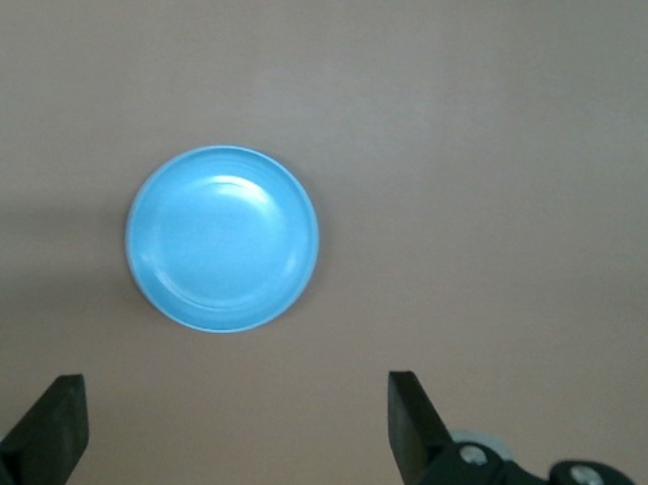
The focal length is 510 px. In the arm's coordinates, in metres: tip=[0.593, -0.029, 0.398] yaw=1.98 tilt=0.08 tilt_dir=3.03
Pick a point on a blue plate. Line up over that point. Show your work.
Blue plate: at (223, 231)
Where the gripper would land: (244, 231)
Offset right in the picture ≈ -0.023 m
Offset up in the picture ≈ 0.000 m
Picture right, in the arm's axes = (cos(yaw), sin(yaw)) = (cos(1.98), sin(1.98)) = (-0.398, 0.917)
Picture up, in the arm's axes = (-sin(yaw), cos(yaw)) = (-0.917, -0.398)
Move = offset right * picture right + offset up * picture up = -0.023 * (-0.398, 0.917) + 0.000 * (-0.917, -0.398) = (0.009, -0.021) m
Target = tip + move = (0.593, -0.029) + (0.009, -0.021) = (0.602, -0.050) m
Length of the move = sqrt(0.009^2 + (-0.021)^2) = 0.023 m
Lined up already (within 0.02 m)? 0.023 >= 0.02, so no
